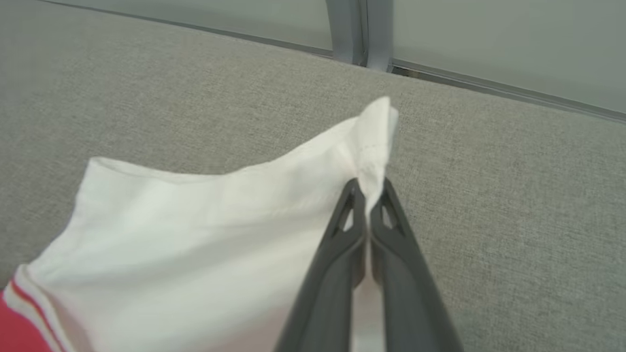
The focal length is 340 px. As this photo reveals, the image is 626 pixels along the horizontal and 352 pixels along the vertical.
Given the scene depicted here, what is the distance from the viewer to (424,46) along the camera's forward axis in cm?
54.0

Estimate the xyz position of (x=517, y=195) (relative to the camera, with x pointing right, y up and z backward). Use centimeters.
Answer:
(11.8, -1.2, -18.2)

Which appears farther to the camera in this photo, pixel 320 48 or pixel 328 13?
pixel 320 48

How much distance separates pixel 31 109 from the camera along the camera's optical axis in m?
0.275

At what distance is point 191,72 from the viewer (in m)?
0.274

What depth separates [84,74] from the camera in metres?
0.289

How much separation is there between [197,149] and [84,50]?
6.79 inches

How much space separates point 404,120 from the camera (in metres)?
0.222

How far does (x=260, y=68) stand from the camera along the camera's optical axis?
26.8cm

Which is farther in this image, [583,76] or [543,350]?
[583,76]

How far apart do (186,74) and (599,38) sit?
0.504 meters

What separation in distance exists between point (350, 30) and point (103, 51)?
0.377 m

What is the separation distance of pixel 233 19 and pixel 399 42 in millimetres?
328

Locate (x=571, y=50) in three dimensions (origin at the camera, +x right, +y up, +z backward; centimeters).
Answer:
(36.6, 17.8, -42.4)

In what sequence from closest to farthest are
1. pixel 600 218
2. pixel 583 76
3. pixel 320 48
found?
pixel 600 218 → pixel 583 76 → pixel 320 48

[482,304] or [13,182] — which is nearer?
[482,304]

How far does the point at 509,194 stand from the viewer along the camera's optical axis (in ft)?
0.600

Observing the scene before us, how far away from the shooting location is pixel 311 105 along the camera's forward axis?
0.784 feet

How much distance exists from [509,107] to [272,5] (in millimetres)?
490

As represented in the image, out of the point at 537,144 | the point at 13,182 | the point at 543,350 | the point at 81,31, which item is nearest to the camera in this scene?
the point at 543,350

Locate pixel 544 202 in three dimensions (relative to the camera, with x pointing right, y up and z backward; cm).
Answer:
(13.2, -1.6, -17.8)

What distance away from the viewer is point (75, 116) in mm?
263

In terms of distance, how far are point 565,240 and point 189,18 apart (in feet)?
2.500
